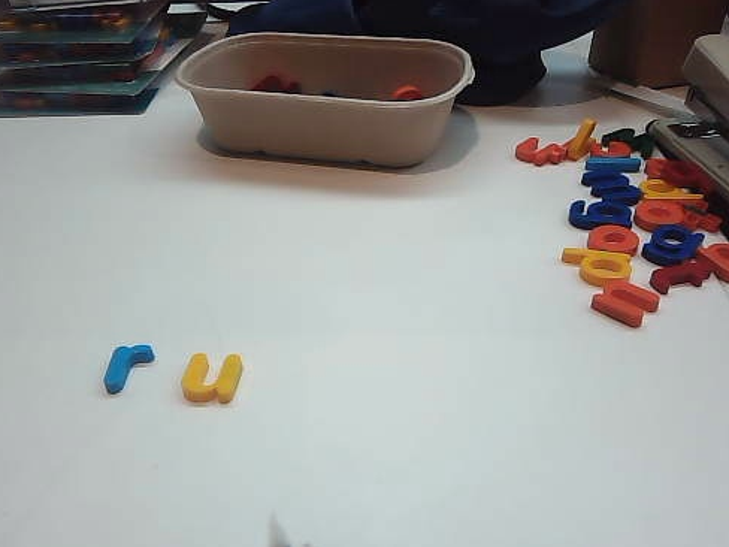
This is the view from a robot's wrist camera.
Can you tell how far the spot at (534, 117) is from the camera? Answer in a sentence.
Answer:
Along the camera's viewing axis, the spot at (534, 117) is 19.3 in out.
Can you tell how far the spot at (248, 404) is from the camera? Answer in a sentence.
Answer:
Along the camera's viewing axis, the spot at (248, 404) is 10.8 in out.
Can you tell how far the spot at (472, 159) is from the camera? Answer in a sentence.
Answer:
Along the camera's viewing axis, the spot at (472, 159) is 17.5 in out.
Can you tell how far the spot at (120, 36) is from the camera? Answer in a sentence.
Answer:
Along the camera's viewing axis, the spot at (120, 36) is 21.0 in out.
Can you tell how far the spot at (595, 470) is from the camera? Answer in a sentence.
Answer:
Along the camera's viewing axis, the spot at (595, 470) is 9.6 in out.
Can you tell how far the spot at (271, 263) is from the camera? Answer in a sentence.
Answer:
Along the camera's viewing axis, the spot at (271, 263) is 14.0 in out.
